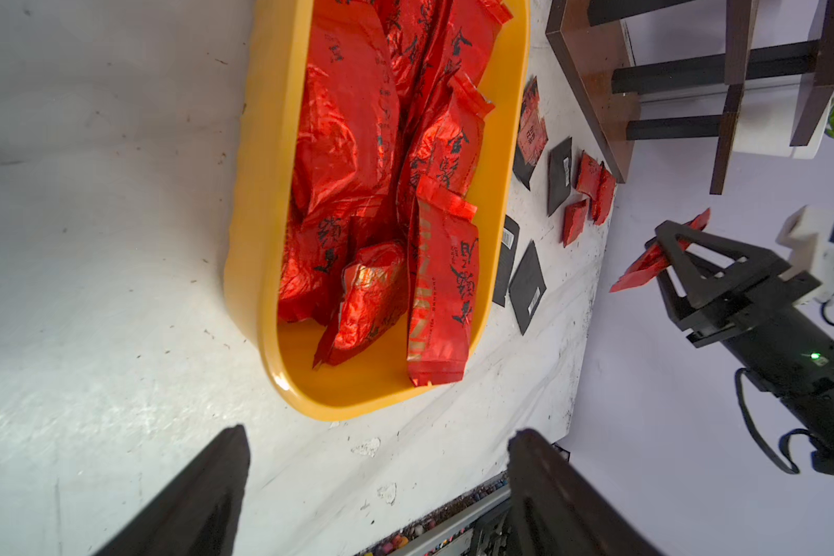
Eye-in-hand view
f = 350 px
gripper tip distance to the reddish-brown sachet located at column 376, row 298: 91 mm
